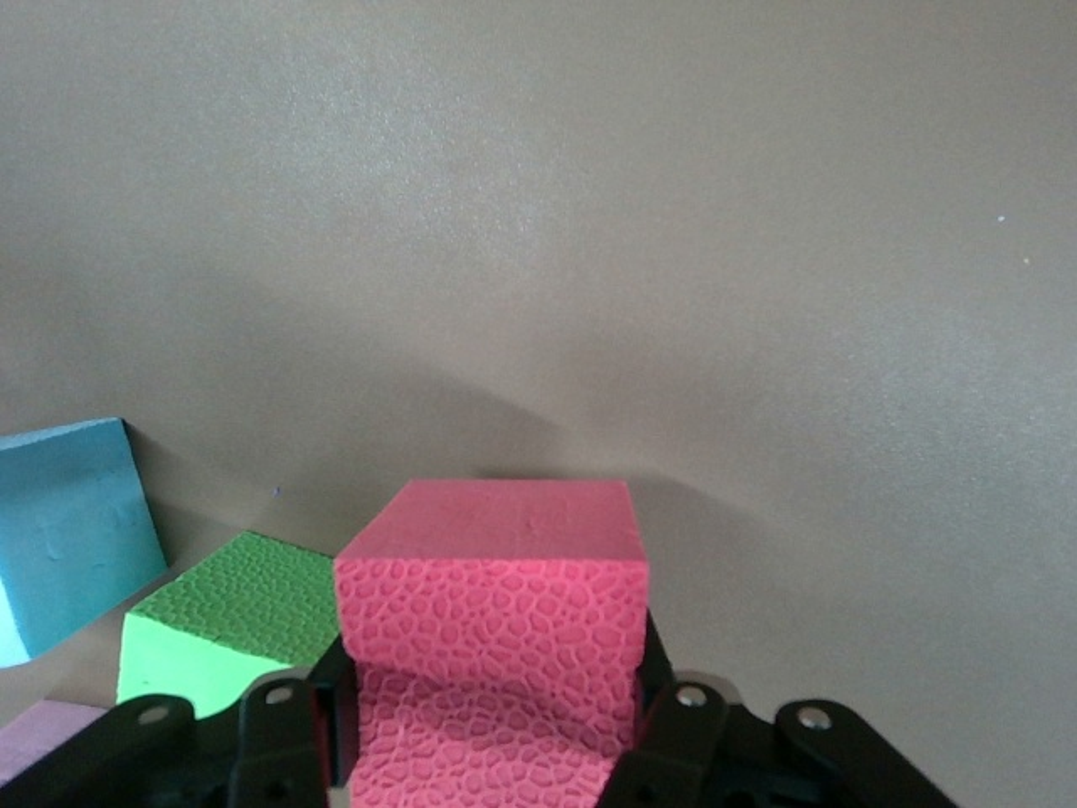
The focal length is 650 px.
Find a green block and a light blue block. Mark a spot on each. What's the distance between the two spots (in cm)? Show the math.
Green block: at (253, 613), depth ≈ 19.2 cm
Light blue block: at (79, 547), depth ≈ 20.5 cm
Offset in the image plane ≈ 6.3 cm
Depth offset = 20.5 - 19.2 = 1.3 cm
Distance = √(offset in the image plane² + depth offset²) = √(6.3² + 1.3²) = 6.4 cm
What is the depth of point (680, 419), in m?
0.208
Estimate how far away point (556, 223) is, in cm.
19.8
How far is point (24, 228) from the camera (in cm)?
21.7
